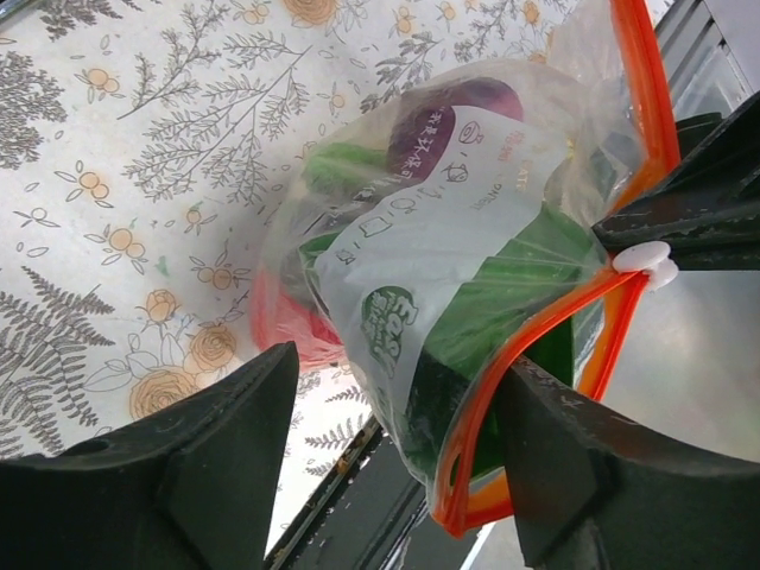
Left or right: which way must the jaws travel to line up with the white slider?
=> right
Along the tool's pointing axis, how far past the tip is the white slider in mm?
=> 19
